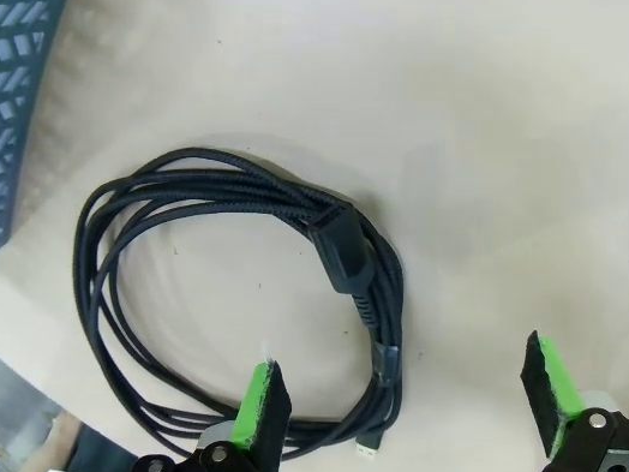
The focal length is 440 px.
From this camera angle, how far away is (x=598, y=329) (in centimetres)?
17.3

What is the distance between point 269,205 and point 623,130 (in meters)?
0.142

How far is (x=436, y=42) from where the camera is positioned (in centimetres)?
14.1

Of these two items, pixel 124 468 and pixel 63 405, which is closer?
pixel 63 405

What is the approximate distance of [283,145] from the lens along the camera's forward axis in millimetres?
169

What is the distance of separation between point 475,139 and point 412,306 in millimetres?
78

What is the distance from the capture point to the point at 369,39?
0.145m

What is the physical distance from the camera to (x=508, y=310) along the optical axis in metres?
0.179

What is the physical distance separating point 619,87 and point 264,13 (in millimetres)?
137

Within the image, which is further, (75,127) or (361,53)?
(75,127)

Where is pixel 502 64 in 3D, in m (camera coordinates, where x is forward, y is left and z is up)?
(0.138, -0.066, 0.063)

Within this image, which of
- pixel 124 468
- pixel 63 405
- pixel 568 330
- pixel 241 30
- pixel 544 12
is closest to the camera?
pixel 544 12

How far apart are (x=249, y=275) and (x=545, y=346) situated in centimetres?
13.0

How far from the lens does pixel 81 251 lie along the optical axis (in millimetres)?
188

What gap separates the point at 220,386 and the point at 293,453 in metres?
0.056

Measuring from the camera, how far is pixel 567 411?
0.296 ft

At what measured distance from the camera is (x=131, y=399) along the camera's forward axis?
0.211 meters

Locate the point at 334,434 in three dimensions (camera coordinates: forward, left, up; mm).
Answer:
(210, -9, -102)

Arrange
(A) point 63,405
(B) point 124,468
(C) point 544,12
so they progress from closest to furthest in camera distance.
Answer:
(C) point 544,12 → (A) point 63,405 → (B) point 124,468

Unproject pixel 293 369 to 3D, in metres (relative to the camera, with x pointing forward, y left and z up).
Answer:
(0.218, 0.011, -0.069)

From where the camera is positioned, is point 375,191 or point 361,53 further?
point 375,191

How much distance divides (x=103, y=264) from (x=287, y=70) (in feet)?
0.391

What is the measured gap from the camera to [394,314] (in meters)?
0.176
